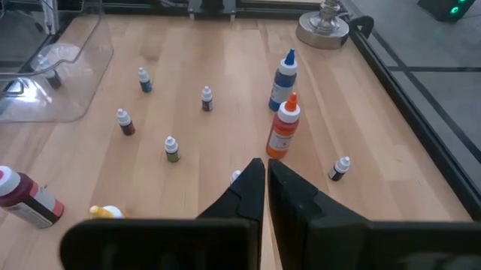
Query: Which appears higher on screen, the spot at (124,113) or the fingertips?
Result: In the frame, the spot at (124,113) appears higher than the fingertips.
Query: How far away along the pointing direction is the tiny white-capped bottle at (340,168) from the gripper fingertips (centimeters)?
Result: 21.0 cm forward.
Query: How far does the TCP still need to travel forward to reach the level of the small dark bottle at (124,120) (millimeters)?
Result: Looks like 257 mm.
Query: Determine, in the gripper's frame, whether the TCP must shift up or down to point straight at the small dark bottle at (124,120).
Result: For pointing at the small dark bottle at (124,120), the required vertical shift in the gripper's own frame is down.
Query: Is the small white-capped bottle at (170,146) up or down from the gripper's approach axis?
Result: You'd move down.
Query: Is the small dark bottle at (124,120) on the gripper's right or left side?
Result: Left, that's it.
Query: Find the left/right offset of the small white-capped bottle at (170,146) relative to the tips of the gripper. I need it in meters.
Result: Maybe 0.107 m to the left.
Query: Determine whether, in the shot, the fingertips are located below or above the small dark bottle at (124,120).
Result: In the shot, the fingertips are below the small dark bottle at (124,120).
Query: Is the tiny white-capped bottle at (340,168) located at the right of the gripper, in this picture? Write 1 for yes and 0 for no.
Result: 1
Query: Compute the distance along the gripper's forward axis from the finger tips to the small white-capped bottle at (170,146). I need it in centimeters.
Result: Around 21.7 cm to go.
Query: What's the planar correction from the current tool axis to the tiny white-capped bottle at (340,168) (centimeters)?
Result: Move 13.0 cm to the right and 11.1 cm down.
